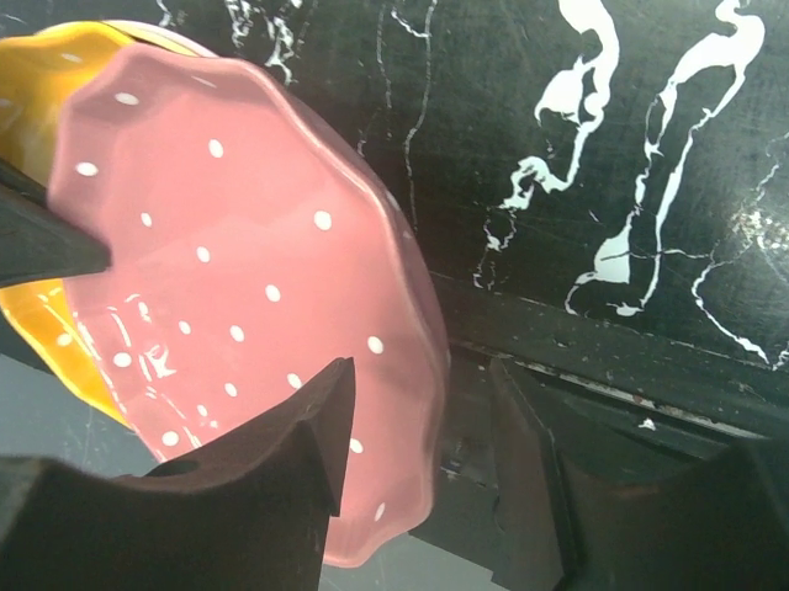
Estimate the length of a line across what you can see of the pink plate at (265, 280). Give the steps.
Real span: about 18.6 cm
Edge pixels: (97, 77), (411, 527)
Apparent span = sqrt((411 - 97)^2 + (527 - 77)^2) = 549 px
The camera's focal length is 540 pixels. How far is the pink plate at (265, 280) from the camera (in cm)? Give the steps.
Depth = focal length * real span / apparent span = 540 * 18.6 / 549 = 18.3 cm
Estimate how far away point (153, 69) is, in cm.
17.3
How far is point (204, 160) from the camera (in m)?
0.19
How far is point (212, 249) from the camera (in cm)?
20.5
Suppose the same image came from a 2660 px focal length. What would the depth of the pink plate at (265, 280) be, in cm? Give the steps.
Depth = focal length * real span / apparent span = 2660 * 18.6 / 549 = 90.1 cm
